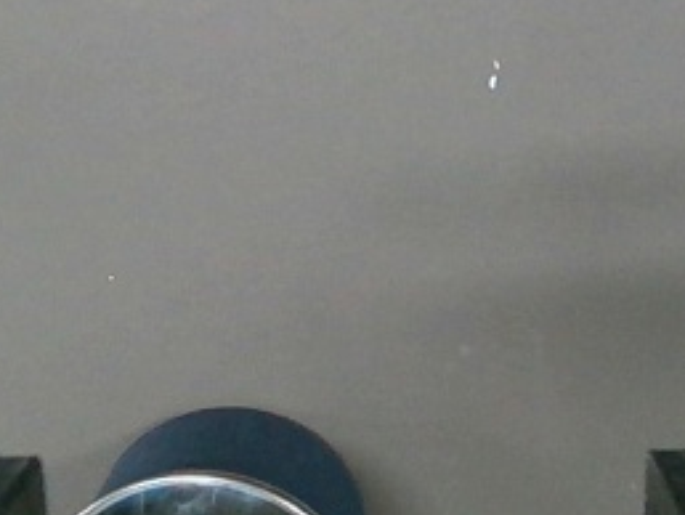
The z-distance from the camera to the point at (442, 261) is 57.8 centimeters.
The depth of the point at (134, 152) is 57.1 centimeters.
In this image, the depth of the saucepan located at (314, 449) is roughly 60.7 centimeters.
The distance between the lens and the point at (622, 179) is 55.5 centimeters.
The point at (558, 139) is at a depth of 55.1 centimeters.
Looking through the camera, the point at (542, 396) is about 60.0 centimeters away.
